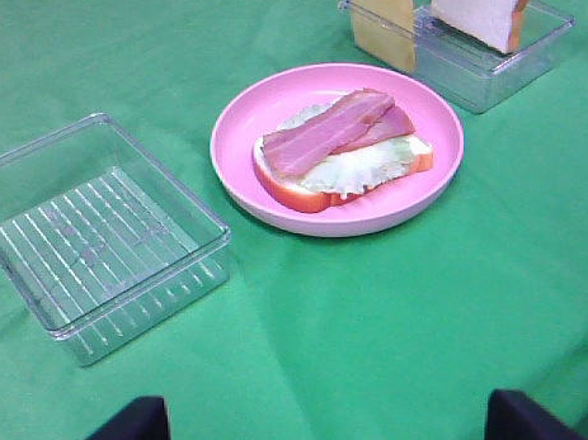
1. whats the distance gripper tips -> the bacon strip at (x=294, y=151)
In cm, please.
41.3
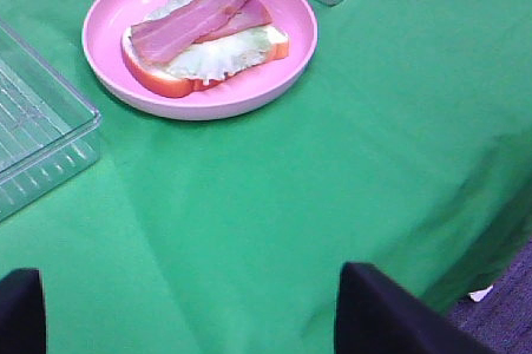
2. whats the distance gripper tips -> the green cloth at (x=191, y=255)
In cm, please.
28.9
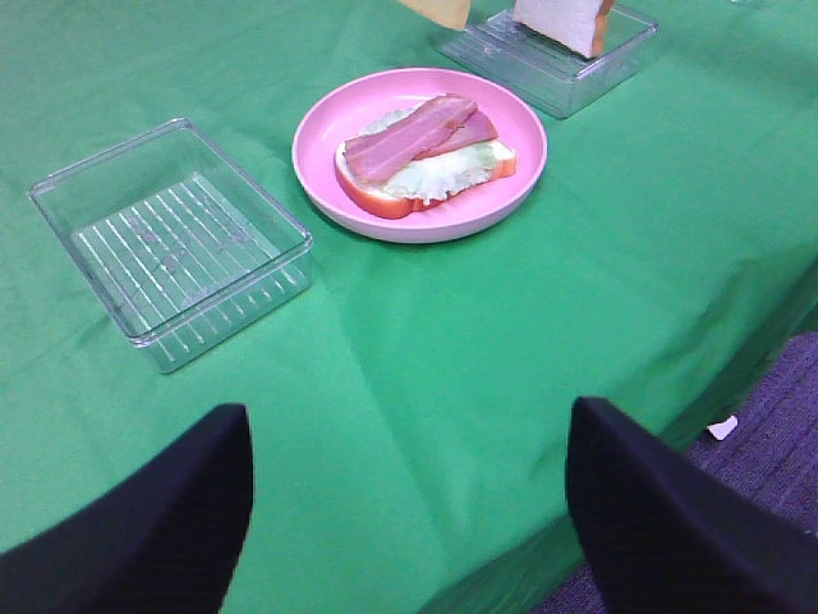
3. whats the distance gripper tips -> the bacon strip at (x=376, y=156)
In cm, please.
41.4
